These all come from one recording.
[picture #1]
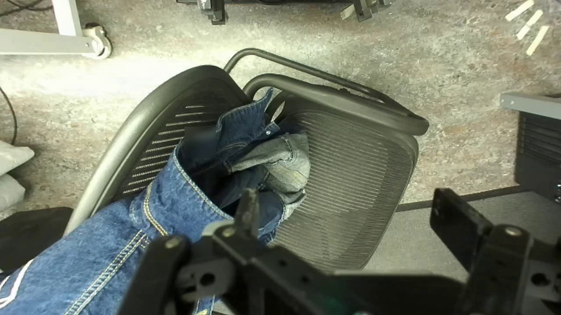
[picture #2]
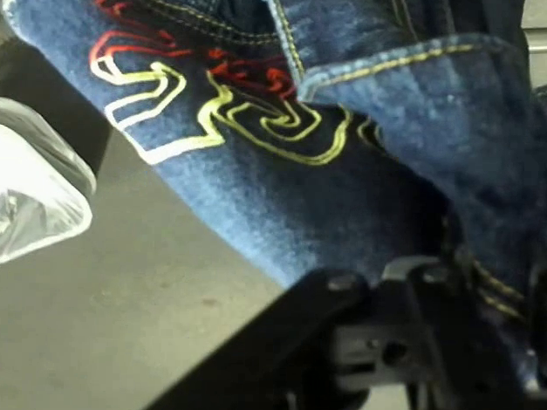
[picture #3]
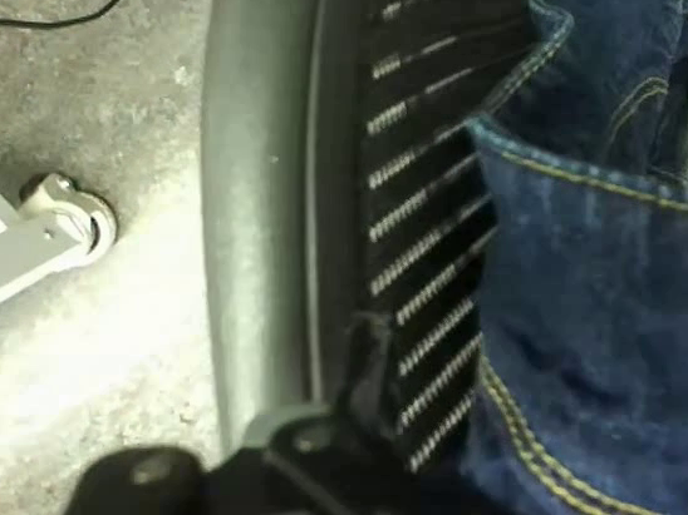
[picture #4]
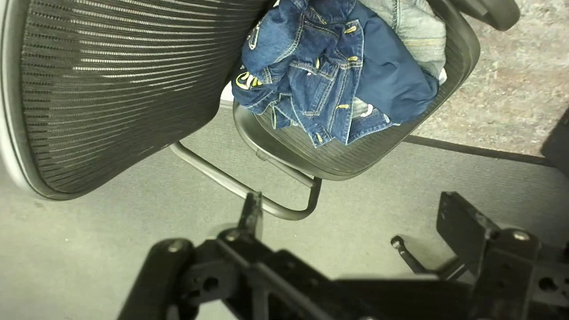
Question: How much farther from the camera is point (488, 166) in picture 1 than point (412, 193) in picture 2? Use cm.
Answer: 120.5 centimetres

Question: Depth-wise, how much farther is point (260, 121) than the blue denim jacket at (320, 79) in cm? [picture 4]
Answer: 19.3 centimetres

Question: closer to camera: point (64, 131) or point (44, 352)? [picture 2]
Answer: Point (64, 131)

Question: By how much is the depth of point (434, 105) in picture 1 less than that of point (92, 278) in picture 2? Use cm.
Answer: 89.0 centimetres

